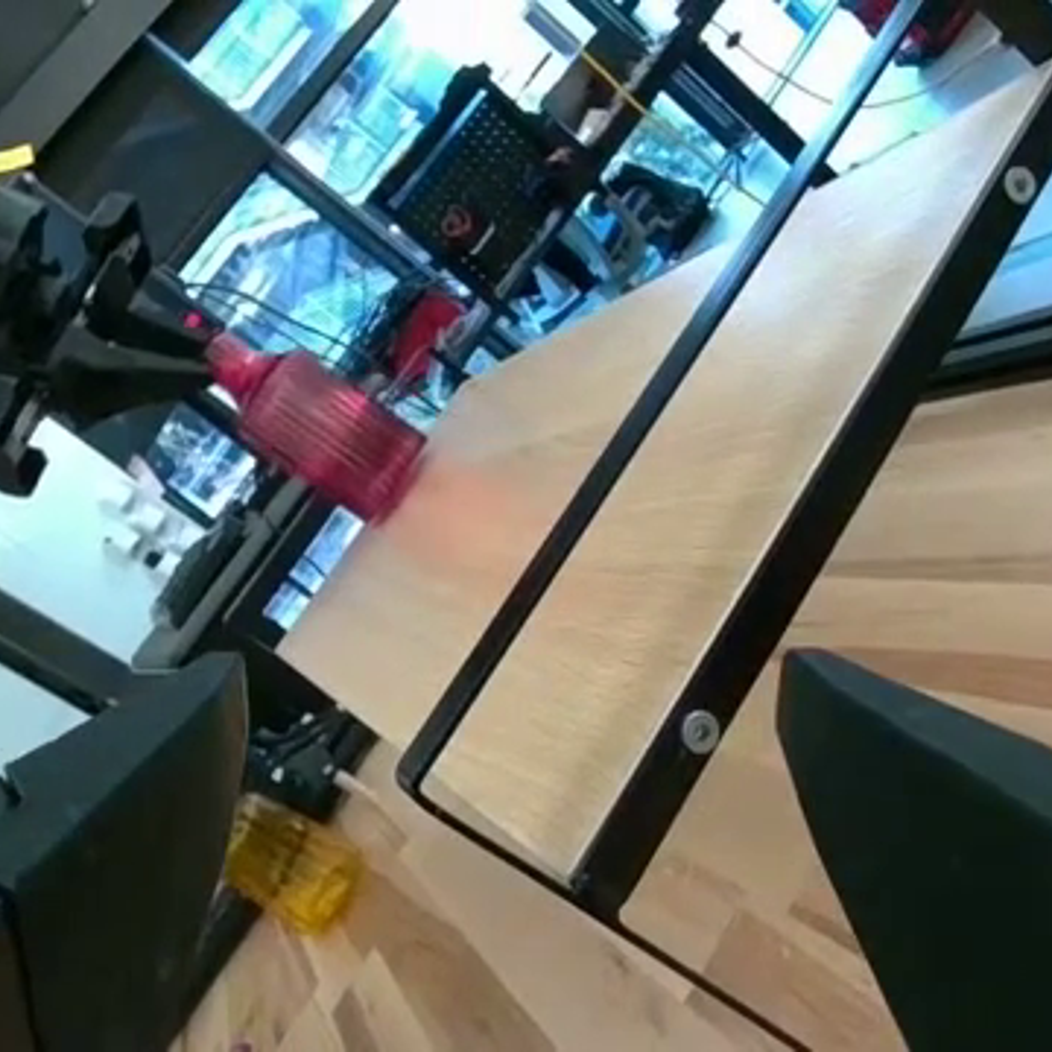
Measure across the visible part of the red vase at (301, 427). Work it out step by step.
Real size ~ 6.0 cm
Edge pixels: (274, 467), (338, 376)
Size in the image = sqrt((338 - 274)**2 + (467 - 376)**2) = 111 px
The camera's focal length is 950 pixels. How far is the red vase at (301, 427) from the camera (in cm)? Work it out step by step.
Depth = focal length * real size / size in the image = 950 * 6.0 / 111 = 51.4 cm
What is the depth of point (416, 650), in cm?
31.5
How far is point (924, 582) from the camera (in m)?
0.36
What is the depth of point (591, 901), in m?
0.16
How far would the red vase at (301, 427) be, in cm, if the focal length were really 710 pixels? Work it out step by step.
Depth = focal length * real size / size in the image = 710 * 6.0 / 111 = 38.4 cm
